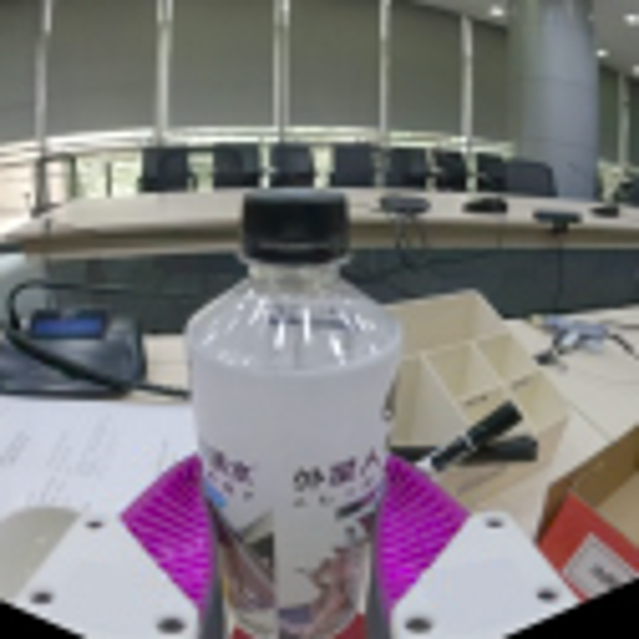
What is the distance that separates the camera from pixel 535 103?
3.58m

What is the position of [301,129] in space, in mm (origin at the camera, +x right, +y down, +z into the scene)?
(-197, -2263, 4954)

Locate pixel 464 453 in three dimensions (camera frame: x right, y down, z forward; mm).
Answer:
(98, 93, 281)

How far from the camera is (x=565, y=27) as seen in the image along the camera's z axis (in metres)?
3.10

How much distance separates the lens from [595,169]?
3693 millimetres

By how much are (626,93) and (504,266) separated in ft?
24.19

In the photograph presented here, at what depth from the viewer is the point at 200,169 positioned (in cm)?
434.4

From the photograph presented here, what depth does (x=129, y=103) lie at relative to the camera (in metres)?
4.14

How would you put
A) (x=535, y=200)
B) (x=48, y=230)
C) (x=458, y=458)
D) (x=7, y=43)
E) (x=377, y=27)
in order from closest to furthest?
(x=458, y=458) < (x=48, y=230) < (x=535, y=200) < (x=7, y=43) < (x=377, y=27)

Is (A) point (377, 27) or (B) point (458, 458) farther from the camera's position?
(A) point (377, 27)

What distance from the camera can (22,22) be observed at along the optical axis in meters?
3.25

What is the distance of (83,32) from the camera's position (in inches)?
141.99

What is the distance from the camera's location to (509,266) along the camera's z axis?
6.423ft

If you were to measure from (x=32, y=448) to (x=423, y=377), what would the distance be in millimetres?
373

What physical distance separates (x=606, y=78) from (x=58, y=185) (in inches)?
338.98

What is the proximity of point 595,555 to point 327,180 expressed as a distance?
5.11 metres

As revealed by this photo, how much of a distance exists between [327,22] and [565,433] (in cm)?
552.4

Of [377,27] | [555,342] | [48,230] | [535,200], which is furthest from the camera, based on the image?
[377,27]

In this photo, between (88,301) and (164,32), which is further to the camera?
(164,32)

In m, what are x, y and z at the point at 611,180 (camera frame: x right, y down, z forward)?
(5.316, -2.362, 6.403)

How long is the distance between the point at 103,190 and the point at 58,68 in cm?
157.3

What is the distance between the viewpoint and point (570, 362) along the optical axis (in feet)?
1.82

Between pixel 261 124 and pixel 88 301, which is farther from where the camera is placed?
pixel 261 124
